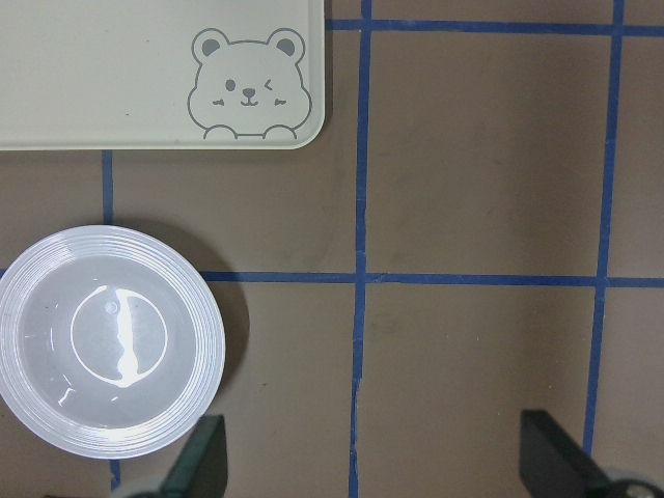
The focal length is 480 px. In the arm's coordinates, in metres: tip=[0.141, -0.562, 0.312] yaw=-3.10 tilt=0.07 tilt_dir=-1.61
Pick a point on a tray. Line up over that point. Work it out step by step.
Tray: pixel (102, 73)
Spot straight below the gripper: (345, 294)
Gap right in the image: about -0.223 m
Gap up in the image: about 0.216 m
Image right, in the arm's axes = (cos(yaw), sin(yaw)) = (cos(-3.10), sin(-3.10)) = (-0.999, -0.042)
Image up, in the arm's axes = (-sin(yaw), cos(yaw)) = (0.042, -0.999)
Move = gap right * image right + gap up * image up = -0.223 * (-0.999, -0.042) + 0.216 * (0.042, -0.999) = (0.232, -0.206) m
New position = tip + move = (0.141, -0.562) + (0.232, -0.206) = (0.373, -0.768) m
Length of the move = sqrt(0.232^2 + (-0.206)^2) = 0.310 m
Lined up to begin with (within 0.02 m)? 0.310 >= 0.02, so no
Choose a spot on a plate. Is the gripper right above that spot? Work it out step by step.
Plate: pixel (114, 344)
Spot straight below the gripper: (345, 294)
Gap right in the image: about -0.230 m
Gap up in the image: about -0.044 m
Image right, in the arm's axes = (cos(yaw), sin(yaw)) = (cos(-3.10), sin(-3.10)) = (-0.999, -0.042)
Image up, in the arm's axes = (-sin(yaw), cos(yaw)) = (0.042, -0.999)
Move = gap right * image right + gap up * image up = -0.230 * (-0.999, -0.042) + (-0.044) * (0.042, -0.999) = (0.228, 0.054) m
New position = tip + move = (0.141, -0.562) + (0.228, 0.054) = (0.369, -0.508) m
Length of the move = sqrt(0.228^2 + 0.054^2) = 0.234 m
Lined up (within 0.02 m)? 0.234 >= 0.02, so no
